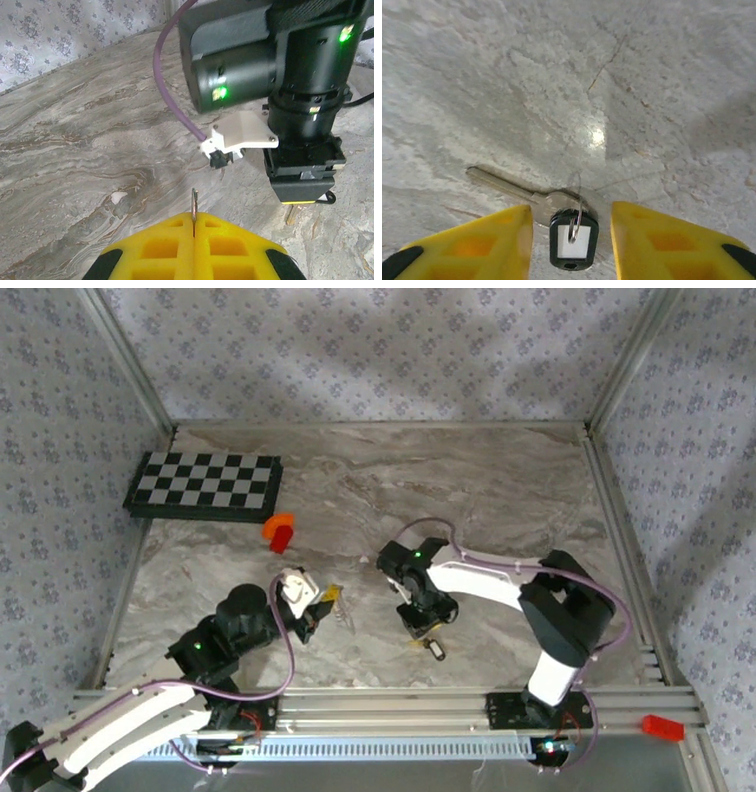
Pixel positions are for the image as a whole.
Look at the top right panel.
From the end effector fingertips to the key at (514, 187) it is three centimetres.
